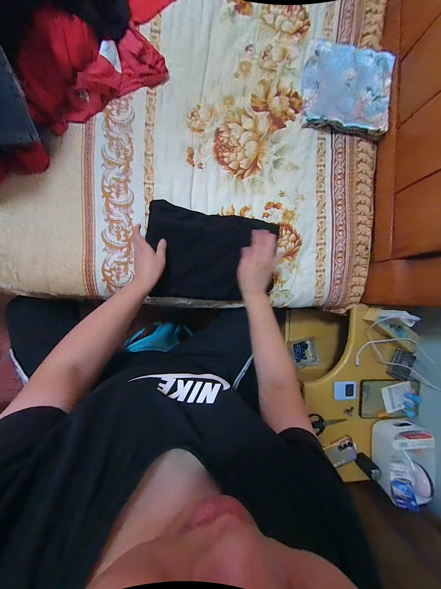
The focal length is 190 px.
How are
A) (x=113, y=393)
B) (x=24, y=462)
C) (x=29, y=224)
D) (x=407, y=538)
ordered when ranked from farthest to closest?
(x=407, y=538), (x=29, y=224), (x=113, y=393), (x=24, y=462)

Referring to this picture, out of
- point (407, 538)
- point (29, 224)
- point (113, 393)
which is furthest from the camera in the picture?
point (407, 538)

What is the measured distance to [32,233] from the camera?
45.2 cm

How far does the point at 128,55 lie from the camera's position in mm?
445

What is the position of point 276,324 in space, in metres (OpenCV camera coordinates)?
(0.122, 0.064, 0.412)

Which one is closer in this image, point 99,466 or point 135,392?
point 99,466

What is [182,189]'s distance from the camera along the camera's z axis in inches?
19.76

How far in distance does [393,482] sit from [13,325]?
3.619 feet

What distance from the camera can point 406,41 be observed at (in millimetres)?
480

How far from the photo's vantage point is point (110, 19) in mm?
433

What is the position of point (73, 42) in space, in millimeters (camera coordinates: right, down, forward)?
(-301, -515, 389)

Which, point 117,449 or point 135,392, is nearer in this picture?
point 117,449

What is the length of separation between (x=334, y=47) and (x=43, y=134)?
769 mm

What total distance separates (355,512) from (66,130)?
0.869m

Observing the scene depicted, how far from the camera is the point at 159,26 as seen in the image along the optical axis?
47.5 centimetres

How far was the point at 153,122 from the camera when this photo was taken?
0.486 metres

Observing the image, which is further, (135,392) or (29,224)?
(29,224)

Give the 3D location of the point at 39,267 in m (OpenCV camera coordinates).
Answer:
(-0.435, -0.064, 0.457)

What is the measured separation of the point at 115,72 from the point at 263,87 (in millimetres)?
369

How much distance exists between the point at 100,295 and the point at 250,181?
1.654 ft

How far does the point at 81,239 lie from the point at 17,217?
14.6cm

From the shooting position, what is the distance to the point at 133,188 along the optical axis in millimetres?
478

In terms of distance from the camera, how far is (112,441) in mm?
193
